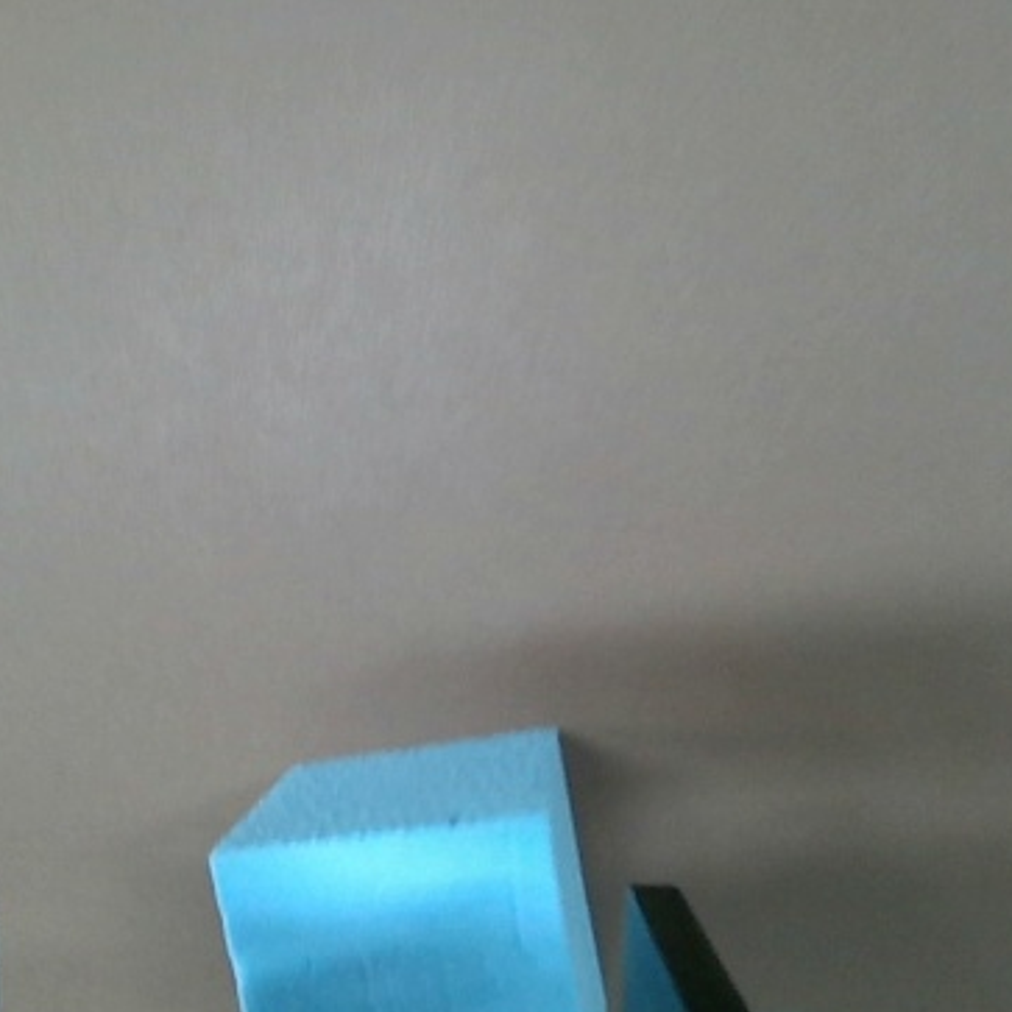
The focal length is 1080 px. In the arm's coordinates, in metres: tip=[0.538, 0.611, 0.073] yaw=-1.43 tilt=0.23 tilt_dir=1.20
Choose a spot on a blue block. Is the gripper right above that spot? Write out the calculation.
Blue block: at (411, 971)
Spot straight below the gripper: (326, 894)
Error right in the picture ≈ 0.013 m
Error up in the picture ≈ -0.012 m
Picture right, in the arm's axes = (cos(yaw), sin(yaw)) = (cos(-1.43), sin(-1.43)) = (0.140, -0.990)
Picture up, in the arm's axes = (-sin(yaw), cos(yaw)) = (0.990, 0.140)
Move = error right × picture right + error up × picture up = 0.013 × (0.140, -0.990) + (-0.012) × (0.990, 0.140) = (-0.010, -0.015) m
Target = tip + move = (0.538, 0.611) + (-0.010, -0.015) = (0.528, 0.596) m
Distance to move = √((-0.010)² + (-0.015)²) = 0.018 m
Lined up (within 0.02 m)? 0.018 < 0.02, so yes
